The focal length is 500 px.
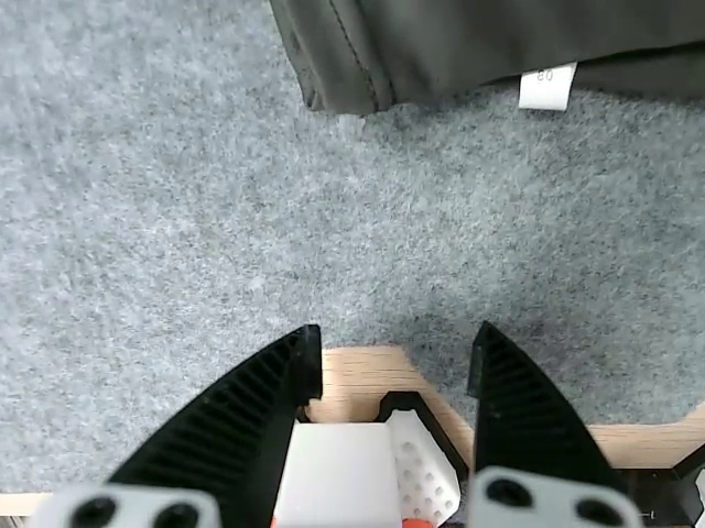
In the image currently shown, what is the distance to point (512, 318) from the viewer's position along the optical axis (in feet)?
0.67

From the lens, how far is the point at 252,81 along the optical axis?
0.16 metres

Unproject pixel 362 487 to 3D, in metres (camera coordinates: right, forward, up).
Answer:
(0.009, 0.192, -0.087)

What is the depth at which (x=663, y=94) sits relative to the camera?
0.512 ft

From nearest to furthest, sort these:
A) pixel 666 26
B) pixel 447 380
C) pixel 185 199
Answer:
pixel 666 26
pixel 185 199
pixel 447 380

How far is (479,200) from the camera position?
0.587ft

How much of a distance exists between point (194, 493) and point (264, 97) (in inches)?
4.84

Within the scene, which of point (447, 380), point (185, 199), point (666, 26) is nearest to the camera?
point (666, 26)

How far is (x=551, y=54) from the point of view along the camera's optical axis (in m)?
0.15

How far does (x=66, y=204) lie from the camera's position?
180 mm

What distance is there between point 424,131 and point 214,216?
80 millimetres

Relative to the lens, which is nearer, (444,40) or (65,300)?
(444,40)

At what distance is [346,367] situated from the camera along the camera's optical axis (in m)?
0.22

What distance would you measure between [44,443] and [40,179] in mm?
139

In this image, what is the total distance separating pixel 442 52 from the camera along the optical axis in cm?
14.8

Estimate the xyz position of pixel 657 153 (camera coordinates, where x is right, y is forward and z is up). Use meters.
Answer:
(0.108, 0.171, 0.036)

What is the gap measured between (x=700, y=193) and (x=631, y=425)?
0.372 feet

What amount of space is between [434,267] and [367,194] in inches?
1.58

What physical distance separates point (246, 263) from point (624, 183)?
139 millimetres

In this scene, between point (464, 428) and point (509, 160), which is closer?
point (509, 160)

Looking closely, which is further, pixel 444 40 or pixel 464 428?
pixel 464 428

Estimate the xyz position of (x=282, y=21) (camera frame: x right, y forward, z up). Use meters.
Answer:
(-0.017, 0.149, 0.071)

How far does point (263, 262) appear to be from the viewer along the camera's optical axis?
0.19m
